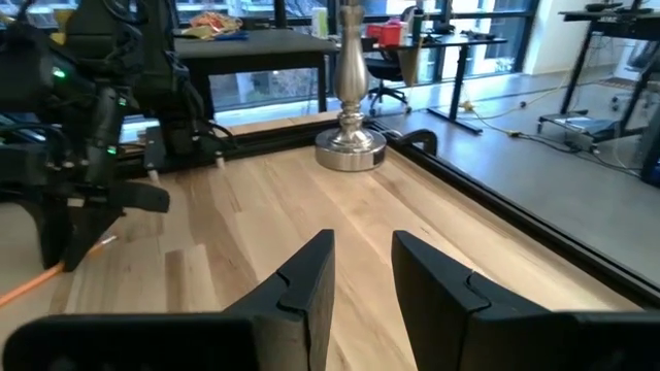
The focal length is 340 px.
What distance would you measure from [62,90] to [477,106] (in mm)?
4073

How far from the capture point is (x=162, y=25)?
1.525ft

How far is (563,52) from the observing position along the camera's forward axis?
481.3 cm

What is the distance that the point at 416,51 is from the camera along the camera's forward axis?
8.916 feet

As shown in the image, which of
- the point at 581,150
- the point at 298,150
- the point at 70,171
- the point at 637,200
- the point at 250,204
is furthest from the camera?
the point at 581,150

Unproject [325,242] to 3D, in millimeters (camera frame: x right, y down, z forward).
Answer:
(-3, 15, 93)

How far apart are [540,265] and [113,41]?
522mm

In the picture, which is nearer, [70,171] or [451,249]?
[70,171]

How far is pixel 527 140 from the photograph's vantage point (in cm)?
303.8

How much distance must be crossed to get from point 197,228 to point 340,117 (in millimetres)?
294

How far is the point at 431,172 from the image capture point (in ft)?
1.863

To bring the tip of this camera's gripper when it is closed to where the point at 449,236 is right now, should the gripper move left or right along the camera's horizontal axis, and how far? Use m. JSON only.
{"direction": "right", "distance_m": 0.129}

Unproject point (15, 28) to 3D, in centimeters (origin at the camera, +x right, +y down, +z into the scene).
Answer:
(-27.4, -13.5, 28.5)

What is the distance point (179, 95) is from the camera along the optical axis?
0.514m

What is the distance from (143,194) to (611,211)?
2.571 metres

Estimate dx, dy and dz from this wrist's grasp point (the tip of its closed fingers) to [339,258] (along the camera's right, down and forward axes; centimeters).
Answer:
(-0.7, 6.2, 27.3)

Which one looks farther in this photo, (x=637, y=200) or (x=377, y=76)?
(x=377, y=76)

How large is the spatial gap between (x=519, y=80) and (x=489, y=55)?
0.598 m

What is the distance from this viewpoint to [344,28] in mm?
508

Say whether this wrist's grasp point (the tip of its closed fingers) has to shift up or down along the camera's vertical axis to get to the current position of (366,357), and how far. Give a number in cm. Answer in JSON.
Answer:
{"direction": "down", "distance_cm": 12.2}

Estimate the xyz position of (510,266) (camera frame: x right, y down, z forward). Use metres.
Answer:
(0.193, 0.088, 0.370)

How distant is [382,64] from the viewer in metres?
3.193

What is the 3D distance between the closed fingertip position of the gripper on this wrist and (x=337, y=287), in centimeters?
25.0

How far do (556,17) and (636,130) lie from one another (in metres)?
2.612

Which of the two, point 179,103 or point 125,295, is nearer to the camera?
point 125,295

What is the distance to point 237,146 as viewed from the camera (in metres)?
0.616

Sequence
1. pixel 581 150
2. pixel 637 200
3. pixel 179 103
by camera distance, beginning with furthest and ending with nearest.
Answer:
pixel 581 150, pixel 637 200, pixel 179 103
